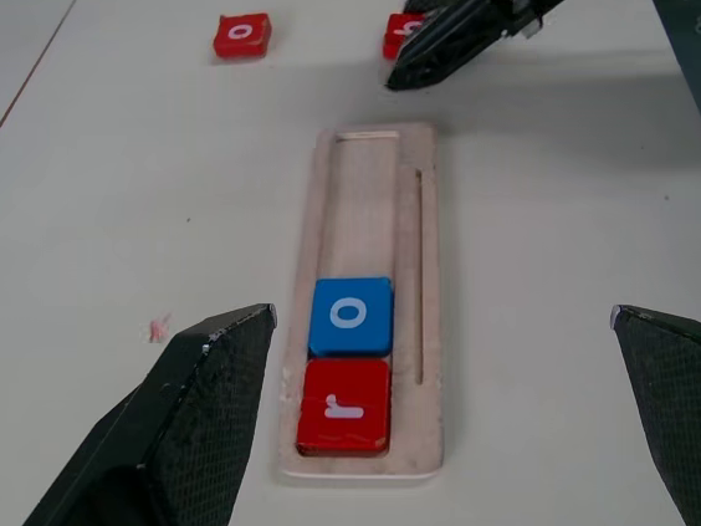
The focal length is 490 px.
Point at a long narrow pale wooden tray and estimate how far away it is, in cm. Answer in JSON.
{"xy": [371, 218], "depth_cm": 22.5}
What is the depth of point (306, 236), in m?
0.222
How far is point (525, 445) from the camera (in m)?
0.174
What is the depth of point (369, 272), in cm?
21.0
